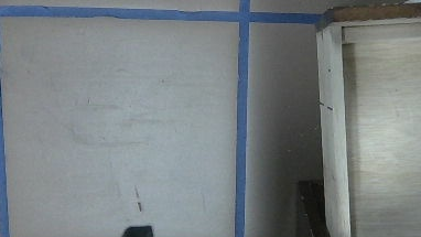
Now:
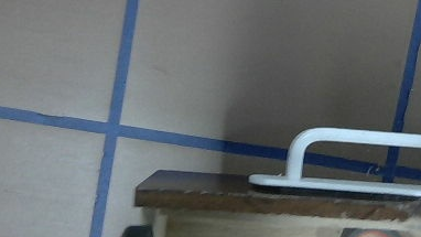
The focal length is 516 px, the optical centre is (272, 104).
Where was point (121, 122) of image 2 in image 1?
[251, 10]
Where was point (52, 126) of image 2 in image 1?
[193, 20]
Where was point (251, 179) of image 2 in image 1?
[409, 1]
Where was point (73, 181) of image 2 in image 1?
[217, 66]
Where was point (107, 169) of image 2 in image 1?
[244, 52]
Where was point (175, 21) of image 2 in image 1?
out of view
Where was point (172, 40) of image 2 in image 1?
out of view
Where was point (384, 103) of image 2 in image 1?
out of view
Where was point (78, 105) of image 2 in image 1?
out of view
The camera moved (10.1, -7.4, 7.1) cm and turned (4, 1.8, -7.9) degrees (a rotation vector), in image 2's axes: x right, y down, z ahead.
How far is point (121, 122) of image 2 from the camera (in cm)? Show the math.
Same point in image 1: (251, 10)
Lens distortion: small
Corrected for the turn = (251, 10) rotated by (-4, -1.8, 7.9) degrees = (246, 44)
Parallax in x = 246 - 121 = 125 px
Pixels from centre = 246 - 272 = -26 px
Depth = (focal length * move right - pixels from centre * move ahead) / parallax = (516 * 10.1 - (-26) * 7.1) / 125 = (5211.6 - (-184.6)) / 125 = 5396.2 / 125 = 43.2 cm
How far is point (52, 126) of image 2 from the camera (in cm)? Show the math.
Same point in image 1: (193, 20)
Lens distortion: small
Corrected for the turn = (193, 20) rotated by (-4, -1.8, 7.9) degrees = (187, 45)
Parallax in x = 187 - 52 = 135 px
Pixels from centre = 187 - 272 = -85 px
Depth = (focal length * move right - pixels from centre * move ahead) / parallax = (516 * 10.1 - (-85) * 7.1) / 135 = (5211.6 - (-603.5)) / 135 = 5815.1 / 135 = 43.1 cm
